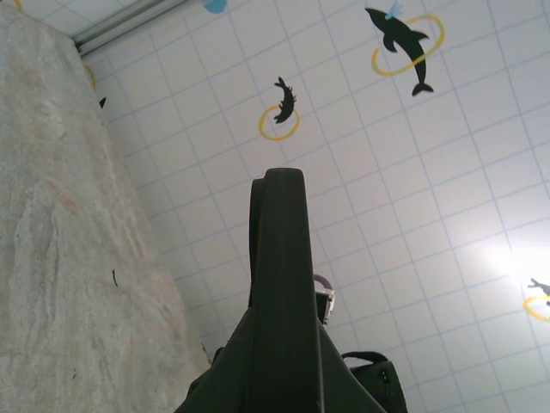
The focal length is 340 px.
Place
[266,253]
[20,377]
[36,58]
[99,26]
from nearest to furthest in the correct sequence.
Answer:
[266,253], [20,377], [36,58], [99,26]

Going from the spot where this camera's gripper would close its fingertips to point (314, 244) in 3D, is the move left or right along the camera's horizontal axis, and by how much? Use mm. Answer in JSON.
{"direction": "right", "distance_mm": 81}

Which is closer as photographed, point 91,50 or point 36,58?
point 36,58

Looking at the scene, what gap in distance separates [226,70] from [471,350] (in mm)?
740

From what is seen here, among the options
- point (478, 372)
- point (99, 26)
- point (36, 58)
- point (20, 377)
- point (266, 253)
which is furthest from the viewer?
point (478, 372)

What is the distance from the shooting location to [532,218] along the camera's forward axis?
2.040ft

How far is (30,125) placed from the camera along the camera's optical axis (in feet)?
1.46

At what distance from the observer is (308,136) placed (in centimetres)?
65.0

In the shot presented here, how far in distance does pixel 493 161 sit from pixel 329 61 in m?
0.35

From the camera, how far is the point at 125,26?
635 mm

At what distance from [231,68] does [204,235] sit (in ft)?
1.10

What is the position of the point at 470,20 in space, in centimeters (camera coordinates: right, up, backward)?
(34.6, 33.0, -58.6)

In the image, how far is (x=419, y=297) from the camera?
0.67 metres

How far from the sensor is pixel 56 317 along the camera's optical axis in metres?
0.38

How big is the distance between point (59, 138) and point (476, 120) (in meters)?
0.70

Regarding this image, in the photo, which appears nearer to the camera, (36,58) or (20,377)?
(20,377)

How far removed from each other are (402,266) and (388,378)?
41.0 centimetres

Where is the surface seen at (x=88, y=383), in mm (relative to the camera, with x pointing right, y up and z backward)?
(-215, -203, -387)

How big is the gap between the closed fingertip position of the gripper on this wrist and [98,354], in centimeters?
41.4

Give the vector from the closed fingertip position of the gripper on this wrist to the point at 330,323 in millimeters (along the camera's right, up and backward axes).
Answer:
(116, -206, -605)

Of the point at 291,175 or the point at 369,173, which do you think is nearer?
the point at 291,175

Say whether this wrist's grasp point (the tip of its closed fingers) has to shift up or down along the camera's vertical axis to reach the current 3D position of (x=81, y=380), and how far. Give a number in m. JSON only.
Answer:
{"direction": "down", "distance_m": 0.163}

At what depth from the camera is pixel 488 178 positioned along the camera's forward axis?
2.038ft

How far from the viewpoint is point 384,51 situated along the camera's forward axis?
611 mm

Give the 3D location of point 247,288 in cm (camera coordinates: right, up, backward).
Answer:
(-5.5, -16.9, -71.0)

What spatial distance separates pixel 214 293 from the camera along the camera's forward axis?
0.72 metres

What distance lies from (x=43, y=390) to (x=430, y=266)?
0.63m
